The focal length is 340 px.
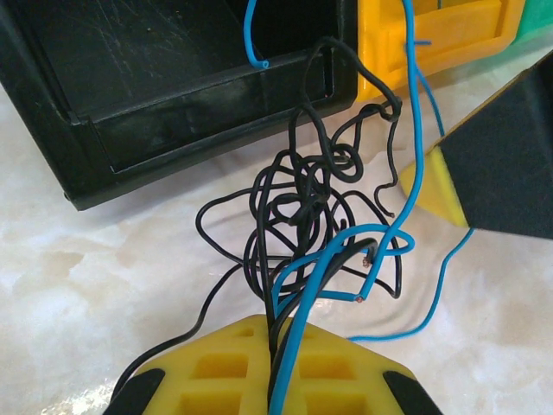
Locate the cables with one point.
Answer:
[307, 216]

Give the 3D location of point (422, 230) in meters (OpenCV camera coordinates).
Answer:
(0.075, 0.010, 0.167)

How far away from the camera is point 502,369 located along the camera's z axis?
0.487 feet

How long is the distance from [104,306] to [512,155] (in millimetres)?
152

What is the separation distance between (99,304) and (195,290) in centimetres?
3.5

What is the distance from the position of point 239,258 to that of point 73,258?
0.206ft

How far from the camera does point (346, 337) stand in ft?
0.454

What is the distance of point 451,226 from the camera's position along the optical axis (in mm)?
171

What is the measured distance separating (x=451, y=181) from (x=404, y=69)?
0.199 feet

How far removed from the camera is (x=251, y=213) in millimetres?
150

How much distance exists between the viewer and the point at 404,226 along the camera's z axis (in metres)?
0.165

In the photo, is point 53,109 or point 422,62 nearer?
point 53,109

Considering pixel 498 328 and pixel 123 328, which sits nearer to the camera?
pixel 123 328

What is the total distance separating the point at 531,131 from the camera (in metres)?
0.107

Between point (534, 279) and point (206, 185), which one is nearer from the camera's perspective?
point (206, 185)

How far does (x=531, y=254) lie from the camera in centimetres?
17.7

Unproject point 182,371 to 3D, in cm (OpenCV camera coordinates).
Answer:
(-1.7, 3.0, 6.4)

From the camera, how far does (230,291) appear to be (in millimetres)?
135
